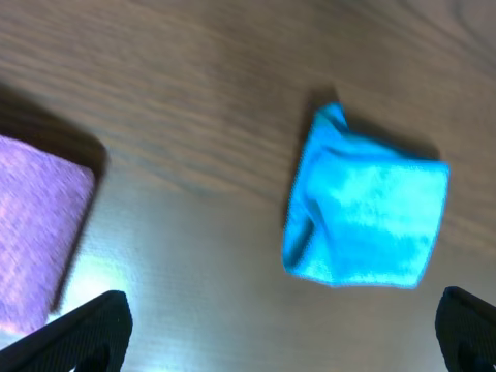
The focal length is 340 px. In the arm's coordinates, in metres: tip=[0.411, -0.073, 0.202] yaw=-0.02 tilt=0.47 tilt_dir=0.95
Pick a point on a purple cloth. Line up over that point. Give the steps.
Purple cloth: pixel (19, 191)
Where the gripper would land: (210, 208)
Offset right in the picture ≈ -0.132 m
Offset up in the picture ≈ 0.019 m
Picture right, in the arm's axes = (cos(yaw), sin(yaw)) = (cos(-0.02), sin(-0.02)) = (1.000, -0.020)
Picture up, in the arm's axes = (-sin(yaw), cos(yaw)) = (0.020, 1.000)
Move = offset right × picture right + offset up × picture up = -0.132 × (1.000, -0.020) + 0.019 × (0.020, 1.000) = (-0.132, 0.022) m
Goal = tip + move = (0.411, -0.073) + (-0.132, 0.022) = (0.279, -0.051) m
Distance to move = √((-0.132)² + 0.022²) = 0.134 m
Lined up to begin with (within 0.02 m)? 0.134 ≥ 0.02, so no
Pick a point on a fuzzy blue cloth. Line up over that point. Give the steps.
Fuzzy blue cloth: pixel (368, 190)
Where the gripper would land: (210, 208)
Offset right in the picture ≈ 0.131 m
Offset up in the picture ≈ 0.018 m
Picture right, in the arm's axes = (cos(yaw), sin(yaw)) = (cos(-0.02), sin(-0.02)) = (1.000, -0.020)
Picture up, in the arm's axes = (-sin(yaw), cos(yaw)) = (0.020, 1.000)
Move = offset right × picture right + offset up × picture up = 0.131 × (1.000, -0.020) + 0.018 × (0.020, 1.000) = (0.131, 0.015) m
Goal = tip + move = (0.411, -0.073) + (0.131, 0.015) = (0.542, -0.058) m
Distance to move = √(0.131² + 0.015²) = 0.132 m
Lined up to begin with (within 0.02 m)? 0.132 ≥ 0.02, so no
